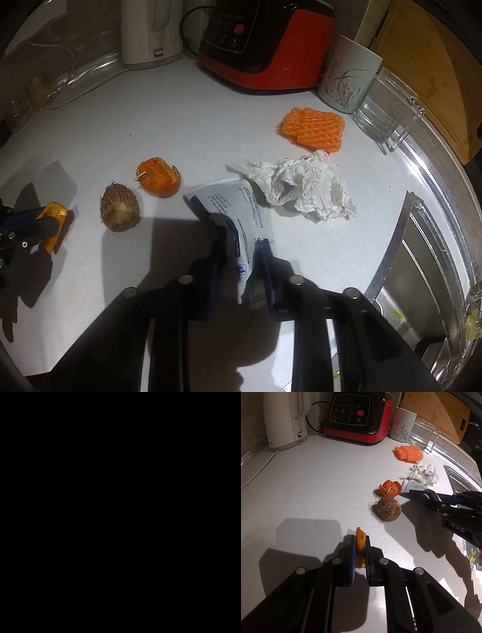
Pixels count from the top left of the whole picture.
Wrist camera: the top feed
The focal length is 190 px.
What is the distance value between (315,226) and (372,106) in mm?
266

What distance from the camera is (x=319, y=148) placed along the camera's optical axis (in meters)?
0.190

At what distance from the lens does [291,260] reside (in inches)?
5.39

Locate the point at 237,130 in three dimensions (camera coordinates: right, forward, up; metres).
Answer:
(-0.004, 0.203, 0.079)

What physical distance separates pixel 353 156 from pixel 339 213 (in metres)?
0.115

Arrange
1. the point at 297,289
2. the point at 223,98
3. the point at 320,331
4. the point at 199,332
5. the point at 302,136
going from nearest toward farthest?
the point at 320,331, the point at 297,289, the point at 199,332, the point at 302,136, the point at 223,98

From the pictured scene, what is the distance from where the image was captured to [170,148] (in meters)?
0.175

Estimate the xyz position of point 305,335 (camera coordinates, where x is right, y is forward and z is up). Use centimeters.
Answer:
(2.1, 4.7, -4.5)

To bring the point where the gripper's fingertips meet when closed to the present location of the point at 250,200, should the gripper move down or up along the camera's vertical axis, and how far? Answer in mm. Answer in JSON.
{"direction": "up", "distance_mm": 35}

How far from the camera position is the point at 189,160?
0.564 feet

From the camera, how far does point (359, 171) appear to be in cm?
20.4

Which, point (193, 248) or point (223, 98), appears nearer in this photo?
point (193, 248)

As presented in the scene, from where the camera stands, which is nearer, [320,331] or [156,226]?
[320,331]

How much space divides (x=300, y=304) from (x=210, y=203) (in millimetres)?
84

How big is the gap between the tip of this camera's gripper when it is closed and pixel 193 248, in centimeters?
3.6

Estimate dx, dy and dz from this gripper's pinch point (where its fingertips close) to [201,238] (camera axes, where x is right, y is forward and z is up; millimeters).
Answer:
(-31, 7, 7)

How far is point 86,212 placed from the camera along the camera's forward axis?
0.127 m

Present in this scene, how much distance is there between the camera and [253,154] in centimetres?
18.7

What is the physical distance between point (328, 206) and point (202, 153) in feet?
0.414

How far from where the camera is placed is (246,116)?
8.64 inches

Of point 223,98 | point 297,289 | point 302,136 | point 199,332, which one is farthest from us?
point 223,98

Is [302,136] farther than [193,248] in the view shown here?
Yes

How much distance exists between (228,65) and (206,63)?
67mm

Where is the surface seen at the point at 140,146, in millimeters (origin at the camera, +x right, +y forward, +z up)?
(-108, 173, 56)

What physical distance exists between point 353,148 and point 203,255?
244 mm

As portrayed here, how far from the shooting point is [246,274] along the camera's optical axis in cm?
11.6

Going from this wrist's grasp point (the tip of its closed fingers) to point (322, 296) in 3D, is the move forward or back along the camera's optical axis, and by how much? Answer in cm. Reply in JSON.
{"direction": "back", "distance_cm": 6.4}
